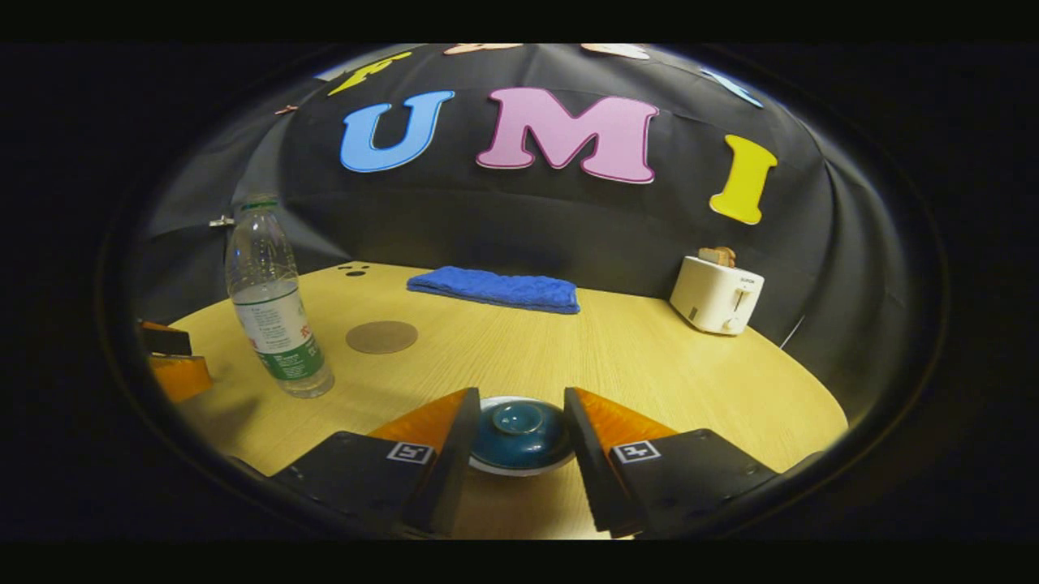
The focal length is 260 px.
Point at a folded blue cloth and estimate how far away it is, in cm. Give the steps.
Location: (495, 289)
Edge pixels: (411, 278), (577, 298)
Size in the image = √((577 − 411)² + (298 − 278)²) = 167 px
Actual size ≈ 36.7 cm
Depth = focal length × actual size ÷ size in the image = 260 × 36.7 ÷ 167 = 57.1 cm
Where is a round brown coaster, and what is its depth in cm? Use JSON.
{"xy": [381, 335], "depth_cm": 33.3}
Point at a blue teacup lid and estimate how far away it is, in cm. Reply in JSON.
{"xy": [519, 429], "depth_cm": 12.2}
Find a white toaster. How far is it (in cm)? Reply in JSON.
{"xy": [717, 294], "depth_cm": 42.8}
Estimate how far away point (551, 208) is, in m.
0.58
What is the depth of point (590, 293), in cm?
65.5
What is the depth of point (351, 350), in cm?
27.9
